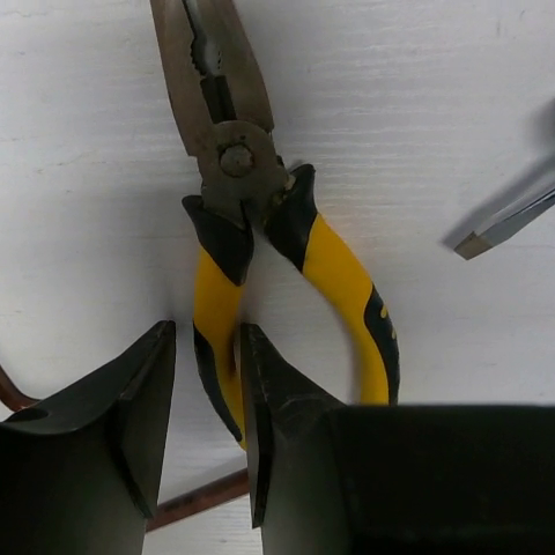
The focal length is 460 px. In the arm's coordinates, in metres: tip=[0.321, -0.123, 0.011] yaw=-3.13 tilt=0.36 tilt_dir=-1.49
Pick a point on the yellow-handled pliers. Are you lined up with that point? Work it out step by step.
Yellow-handled pliers: at (220, 103)
Spot straight below the gripper: (206, 332)
Offset right in the image ≈ 0.006 m
Offset up in the image ≈ 0.074 m
Image right, in the arm's axes = (cos(yaw), sin(yaw)) = (cos(-3.13), sin(-3.13)) = (-1.000, -0.012)
Image up, in the arm's axes = (-sin(yaw), cos(yaw)) = (0.012, -1.000)
Move = offset right · image right + offset up · image up = 0.006 · (-1.000, -0.012) + 0.074 · (0.012, -1.000) = (-0.005, -0.074) m
New position = tip + move = (0.321, -0.123) + (-0.005, -0.074) = (0.316, -0.197) m
Length of the move = √((-0.005)² + (-0.074)²) = 0.074 m
Lined up (within 0.02 m)? 0.074 ≥ 0.02, so no
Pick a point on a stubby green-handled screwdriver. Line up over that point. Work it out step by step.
Stubby green-handled screwdriver: at (512, 219)
Spot straight below the gripper: (206, 332)
Offset right in the image ≈ 0.083 m
Offset up in the image ≈ 0.044 m
Image right, in the arm's axes = (cos(yaw), sin(yaw)) = (cos(-3.13), sin(-3.13)) = (-1.000, -0.012)
Image up, in the arm's axes = (-sin(yaw), cos(yaw)) = (0.012, -1.000)
Move = offset right · image right + offset up · image up = 0.083 · (-1.000, -0.012) + 0.044 · (0.012, -1.000) = (-0.082, -0.045) m
New position = tip + move = (0.321, -0.123) + (-0.082, -0.045) = (0.239, -0.168) m
Length of the move = √((-0.082)² + (-0.045)²) = 0.094 m
Lined up before the move (within 0.02 m)? 0.094 ≥ 0.02, so no
